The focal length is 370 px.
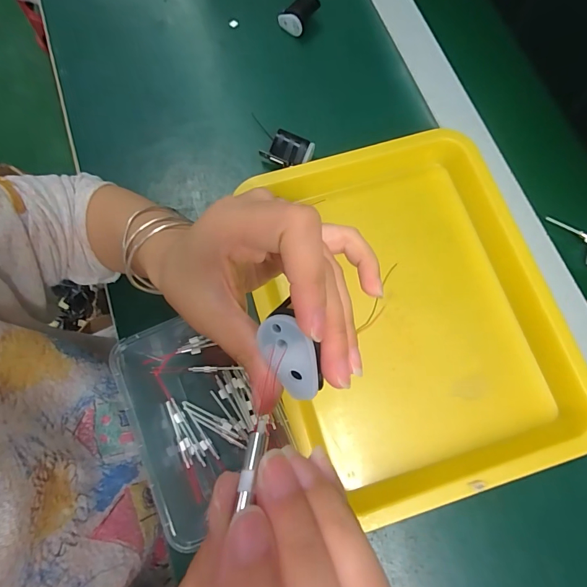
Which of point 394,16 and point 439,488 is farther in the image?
point 394,16

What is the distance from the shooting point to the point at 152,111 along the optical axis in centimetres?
43.3

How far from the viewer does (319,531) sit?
0.293ft

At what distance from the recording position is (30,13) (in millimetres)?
1253

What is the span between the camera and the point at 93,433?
0.985 ft

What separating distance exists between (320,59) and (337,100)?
0.059 meters

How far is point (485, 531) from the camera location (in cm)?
30.8

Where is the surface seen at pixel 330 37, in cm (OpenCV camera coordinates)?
(4.8, -30.9, 45.1)

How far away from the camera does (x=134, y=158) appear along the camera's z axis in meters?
0.418

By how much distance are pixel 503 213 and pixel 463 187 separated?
4.8 cm

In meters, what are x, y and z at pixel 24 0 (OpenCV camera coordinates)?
(-0.833, -0.912, 1.198)

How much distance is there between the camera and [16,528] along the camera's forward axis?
0.633ft

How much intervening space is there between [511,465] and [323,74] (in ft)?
1.473

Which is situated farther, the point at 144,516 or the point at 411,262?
the point at 411,262

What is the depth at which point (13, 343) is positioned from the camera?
24.6 cm

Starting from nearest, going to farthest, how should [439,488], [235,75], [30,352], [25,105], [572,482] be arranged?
1. [30,352]
2. [439,488]
3. [572,482]
4. [235,75]
5. [25,105]

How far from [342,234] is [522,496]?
1.026 feet

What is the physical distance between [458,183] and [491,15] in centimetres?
39.4

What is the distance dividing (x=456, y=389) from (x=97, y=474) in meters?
0.315

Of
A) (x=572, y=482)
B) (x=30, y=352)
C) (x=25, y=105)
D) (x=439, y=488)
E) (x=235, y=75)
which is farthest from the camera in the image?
(x=25, y=105)

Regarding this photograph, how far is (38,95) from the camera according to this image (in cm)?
141.9

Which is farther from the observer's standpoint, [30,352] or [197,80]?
[197,80]

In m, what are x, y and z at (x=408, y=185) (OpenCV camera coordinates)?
(0.122, -0.112, 0.381)
